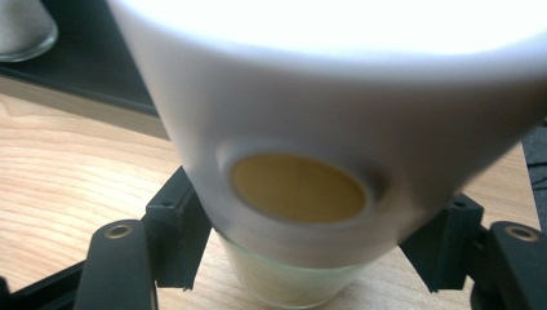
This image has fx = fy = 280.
### In three-dimensional space, how far apart are pixel (87, 149) and pixel (459, 238)? Use millimeters.
About 188 millimeters

### Pick the nearer of pixel (361, 291) and pixel (459, 238).
Pixel (459, 238)

### Estimate depth: pixel (507, 171). Use millimeters.
About 149 millimeters

### Looking at this photo, what's the depth of pixel (17, 140)? Use millimeters.
About 173 millimeters

### Which one is closer to the lens, pixel (74, 191) or pixel (29, 134), in this image?
Pixel (74, 191)

### distance from camera to pixel (87, 149)? Use millimeters.
About 168 millimeters

### So how far is pixel (29, 134) from pixel (74, 191)? Use millimeters.
About 62 millimeters

